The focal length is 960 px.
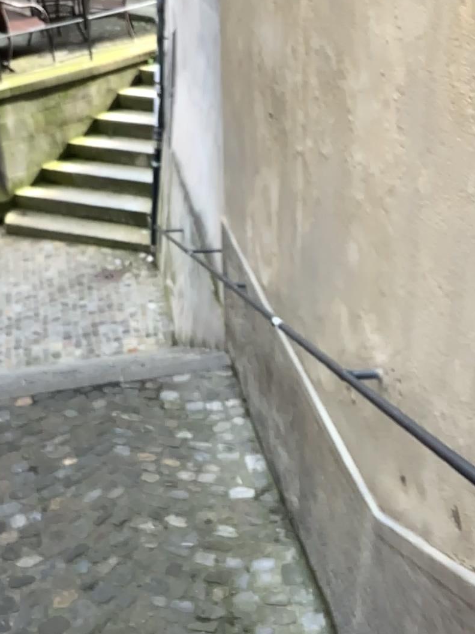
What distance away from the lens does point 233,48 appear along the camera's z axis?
370cm

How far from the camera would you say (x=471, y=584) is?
2.09m

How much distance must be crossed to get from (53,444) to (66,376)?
1.82ft

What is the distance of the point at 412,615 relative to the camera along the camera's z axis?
252 cm

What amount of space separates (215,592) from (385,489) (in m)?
1.18

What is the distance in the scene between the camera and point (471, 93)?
5.89 ft

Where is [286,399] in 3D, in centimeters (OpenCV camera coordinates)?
(19, 31, 370)

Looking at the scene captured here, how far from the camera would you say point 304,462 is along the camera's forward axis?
3.46m

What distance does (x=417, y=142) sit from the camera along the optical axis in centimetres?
211

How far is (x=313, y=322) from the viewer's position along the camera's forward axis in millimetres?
3191

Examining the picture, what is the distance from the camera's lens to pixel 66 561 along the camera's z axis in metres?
3.74

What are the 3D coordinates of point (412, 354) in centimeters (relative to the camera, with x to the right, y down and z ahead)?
(42, 9, 232)

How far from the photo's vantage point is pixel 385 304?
2.47 metres

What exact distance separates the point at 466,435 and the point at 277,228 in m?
1.66

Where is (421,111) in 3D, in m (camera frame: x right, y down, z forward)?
(0.39, -0.44, 2.06)
